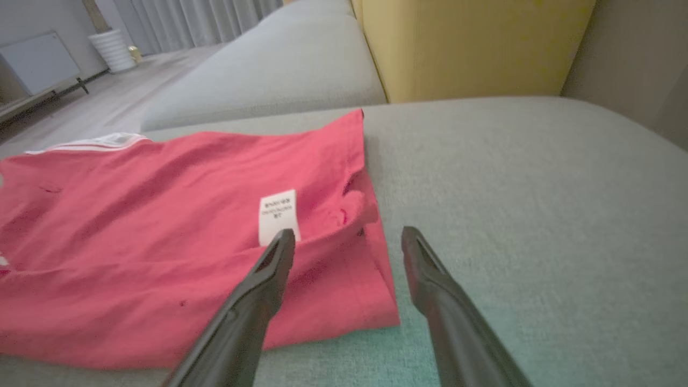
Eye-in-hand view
The spot at (256, 160) or the spot at (590, 196), farther from camera?
spot at (256, 160)
How far does the spot at (238, 215) lie from the point of view of this shot? Answer in mm.
207
Depth reading at the spot at (143, 56)? Answer in mm.
3255
Could you work out the distance between the spot at (73, 284) and the spot at (537, 104)? Answer in mm.
509
How far away does the spot at (73, 284) sit from the point where this was shot? Answer in mm.
163
